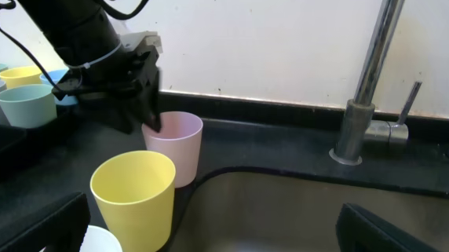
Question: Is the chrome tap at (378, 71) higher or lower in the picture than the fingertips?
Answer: higher

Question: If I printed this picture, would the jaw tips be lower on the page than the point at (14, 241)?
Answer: no

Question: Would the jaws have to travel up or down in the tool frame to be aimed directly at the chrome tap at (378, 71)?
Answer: down

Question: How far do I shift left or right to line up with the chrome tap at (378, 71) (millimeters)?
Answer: 222 millimeters to the right

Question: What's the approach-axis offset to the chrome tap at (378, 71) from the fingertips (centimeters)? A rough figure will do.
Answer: 27 centimeters

